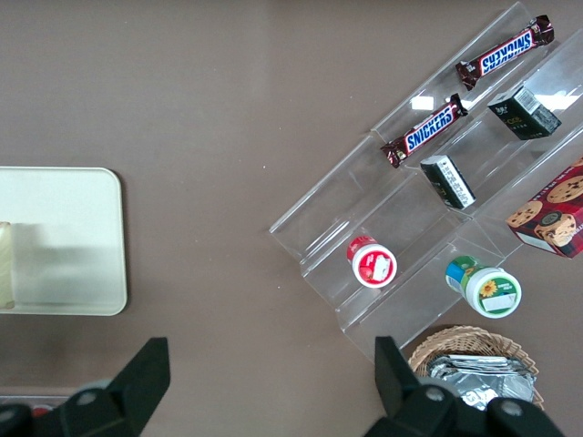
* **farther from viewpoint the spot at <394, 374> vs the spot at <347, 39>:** the spot at <347, 39>
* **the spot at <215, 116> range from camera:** 0.58 m
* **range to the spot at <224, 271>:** 0.61 m
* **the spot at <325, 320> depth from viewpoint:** 0.62 m
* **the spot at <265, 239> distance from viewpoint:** 0.61 m
